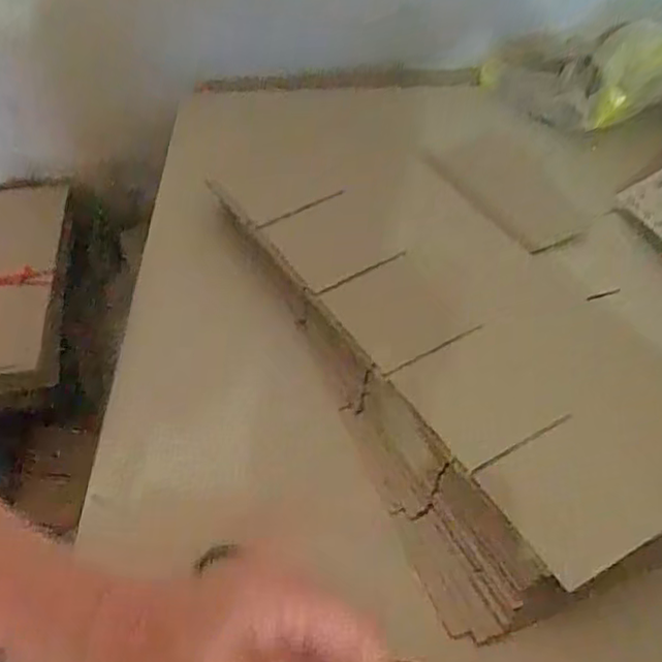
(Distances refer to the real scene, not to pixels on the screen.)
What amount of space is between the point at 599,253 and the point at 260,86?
420mm

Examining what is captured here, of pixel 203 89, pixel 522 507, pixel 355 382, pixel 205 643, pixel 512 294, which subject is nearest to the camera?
pixel 205 643

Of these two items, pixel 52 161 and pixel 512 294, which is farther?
pixel 52 161

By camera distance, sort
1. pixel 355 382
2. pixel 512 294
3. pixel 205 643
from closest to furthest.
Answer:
pixel 205 643 → pixel 355 382 → pixel 512 294

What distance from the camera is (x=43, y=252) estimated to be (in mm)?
1016

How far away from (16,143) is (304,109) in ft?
1.237

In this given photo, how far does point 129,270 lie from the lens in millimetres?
962

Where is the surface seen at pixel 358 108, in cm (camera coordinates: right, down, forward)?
(3.2, -26.7, 84.9)

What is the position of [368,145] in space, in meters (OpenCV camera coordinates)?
(0.047, -0.240, 0.913)

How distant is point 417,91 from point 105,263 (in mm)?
468

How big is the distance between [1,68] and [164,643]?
0.733 meters

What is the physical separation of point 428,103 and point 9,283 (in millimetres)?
586

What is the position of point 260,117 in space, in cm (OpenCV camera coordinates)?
(-8.9, -26.7, 87.4)

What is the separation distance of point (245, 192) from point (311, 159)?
167 mm

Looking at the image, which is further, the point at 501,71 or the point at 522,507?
the point at 501,71

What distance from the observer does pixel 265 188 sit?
1.073 meters

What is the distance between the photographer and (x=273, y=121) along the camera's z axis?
888 millimetres

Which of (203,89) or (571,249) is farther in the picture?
(203,89)

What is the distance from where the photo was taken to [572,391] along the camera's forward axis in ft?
2.194

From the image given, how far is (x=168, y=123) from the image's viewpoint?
35.33 inches

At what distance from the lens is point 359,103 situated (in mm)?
844

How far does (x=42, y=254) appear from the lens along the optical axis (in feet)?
3.345

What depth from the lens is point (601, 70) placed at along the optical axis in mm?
863
